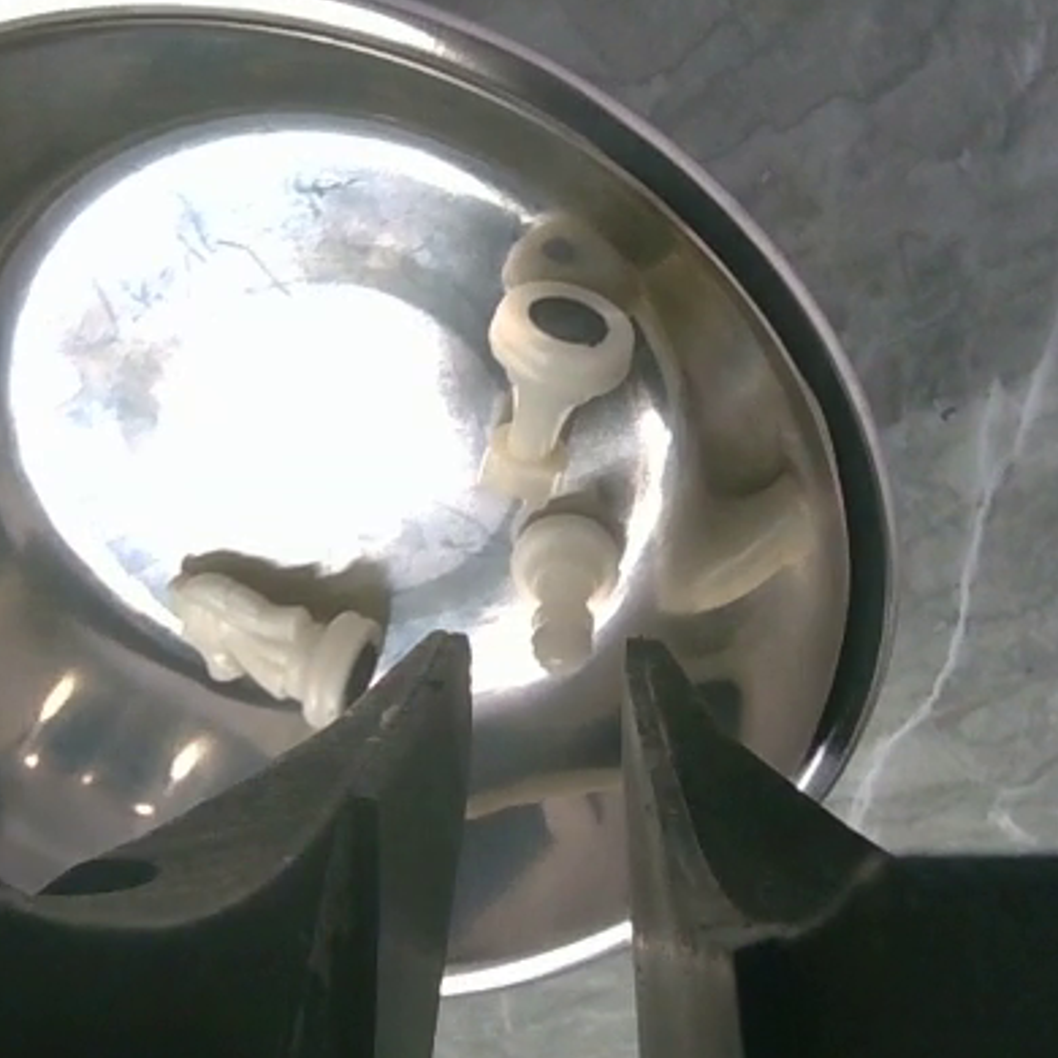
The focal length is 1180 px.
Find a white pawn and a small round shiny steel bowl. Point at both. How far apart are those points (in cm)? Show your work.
White pawn: pixel (568, 554), depth ≈ 16.3 cm
Small round shiny steel bowl: pixel (80, 250), depth ≈ 14.8 cm
Difference in the image plane ≈ 7.3 cm
Depth difference = 16.3 - 14.8 = 1.5 cm
Total distance = sqrt(difference in the image plane^2 + depth difference^2) = sqrt(7.3^2 + 1.5^2) = 7.5 cm
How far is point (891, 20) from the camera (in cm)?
13.3
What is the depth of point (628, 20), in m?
0.134
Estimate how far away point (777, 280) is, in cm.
10.8
